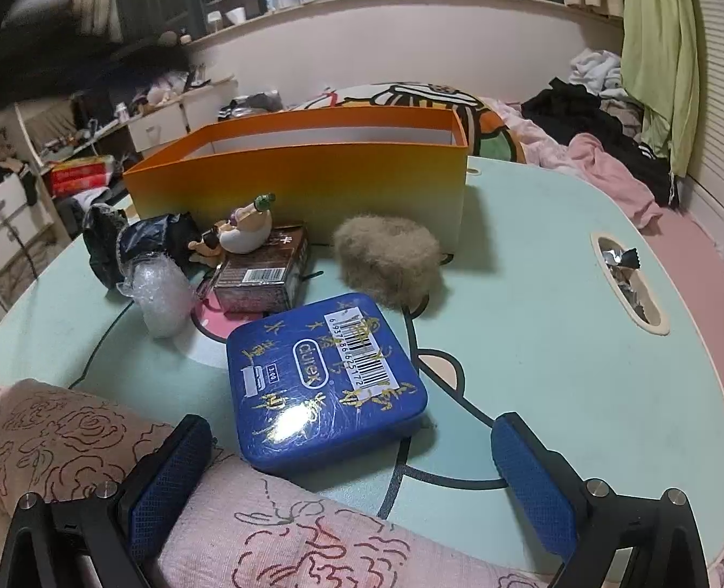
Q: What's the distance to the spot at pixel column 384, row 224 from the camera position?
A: 6.6 inches
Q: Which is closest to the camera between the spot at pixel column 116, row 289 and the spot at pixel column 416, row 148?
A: the spot at pixel column 416, row 148
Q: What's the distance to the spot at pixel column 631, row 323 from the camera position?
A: 5.6 inches
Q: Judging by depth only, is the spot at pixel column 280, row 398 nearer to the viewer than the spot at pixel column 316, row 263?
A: yes
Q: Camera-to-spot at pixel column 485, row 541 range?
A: 3.2 inches
